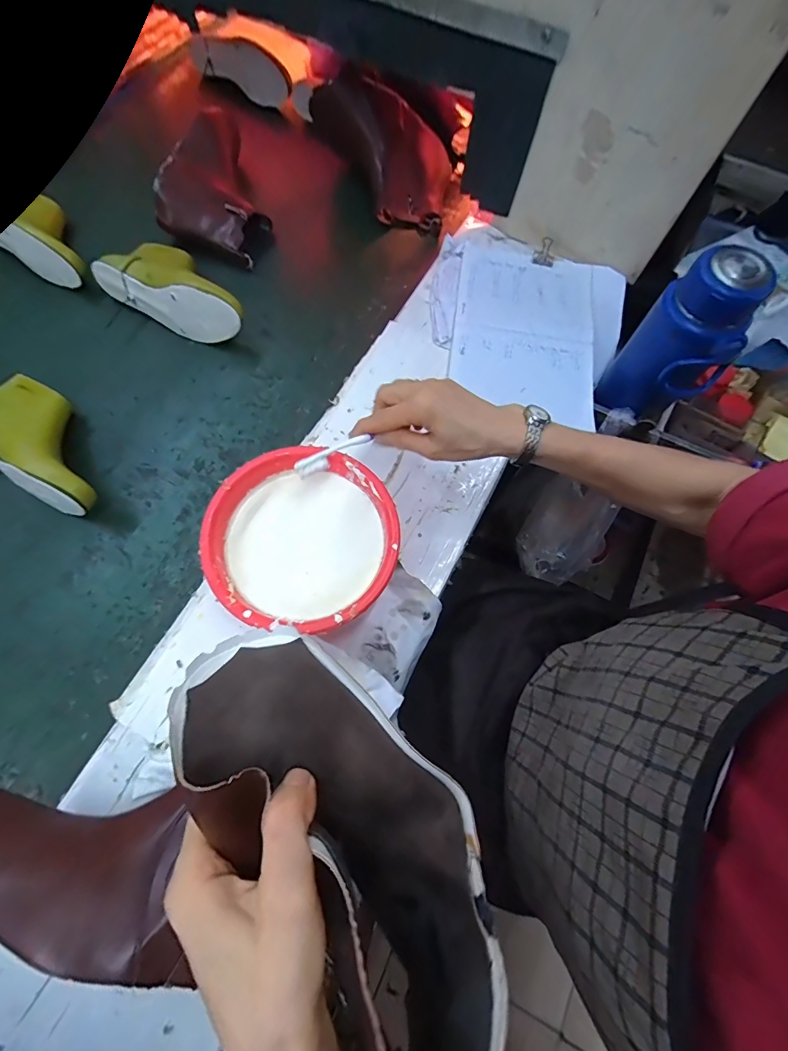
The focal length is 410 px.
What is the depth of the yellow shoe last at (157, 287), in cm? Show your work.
Opposite edges: (105, 255), (239, 332)
Actual span ≈ 22.7 cm
Span in the image = √((239 − 105)² + (332 − 255)²) = 155 px
Depth = focal length × actual span ÷ span in the image = 410 × 22.7 ÷ 155 = 60.0 cm
